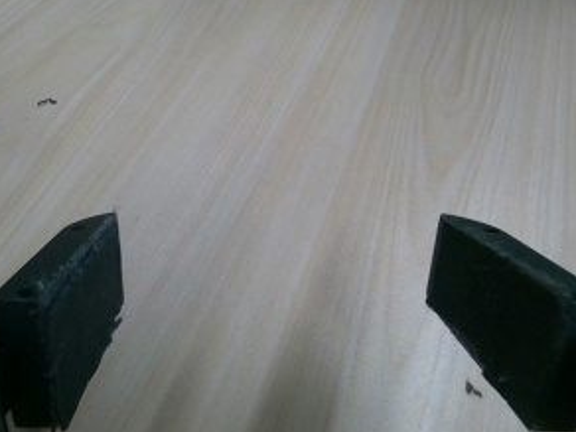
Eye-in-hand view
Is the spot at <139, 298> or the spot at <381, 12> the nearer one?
The spot at <139, 298>
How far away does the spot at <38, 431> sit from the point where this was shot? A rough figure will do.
10 cm
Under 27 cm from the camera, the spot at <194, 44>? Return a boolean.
True
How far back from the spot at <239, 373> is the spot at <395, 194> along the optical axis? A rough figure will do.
5 cm
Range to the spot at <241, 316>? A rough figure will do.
14 cm
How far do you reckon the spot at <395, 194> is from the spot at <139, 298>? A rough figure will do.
11 cm
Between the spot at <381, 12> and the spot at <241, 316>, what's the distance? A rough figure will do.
19 cm
